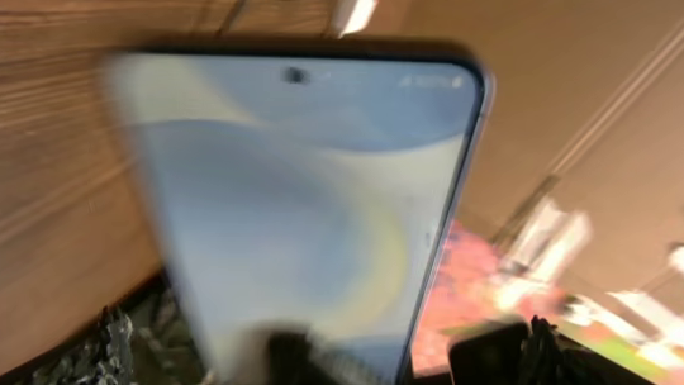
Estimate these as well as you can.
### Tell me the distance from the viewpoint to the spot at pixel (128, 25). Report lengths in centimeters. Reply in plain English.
Looking through the camera, the spot at pixel (128, 25) is about 23 cm away.

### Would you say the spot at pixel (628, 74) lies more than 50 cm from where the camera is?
yes

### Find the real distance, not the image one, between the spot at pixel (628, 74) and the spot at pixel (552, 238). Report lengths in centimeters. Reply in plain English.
The vector from the spot at pixel (628, 74) to the spot at pixel (552, 238) has a length of 37 cm.

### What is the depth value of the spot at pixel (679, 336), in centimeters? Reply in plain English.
Looking through the camera, the spot at pixel (679, 336) is about 92 cm away.

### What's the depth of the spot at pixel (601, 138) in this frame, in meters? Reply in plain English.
Looking through the camera, the spot at pixel (601, 138) is about 0.81 m away.

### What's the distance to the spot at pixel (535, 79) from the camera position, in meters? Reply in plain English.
From the viewpoint of this photo, the spot at pixel (535, 79) is 0.81 m away.

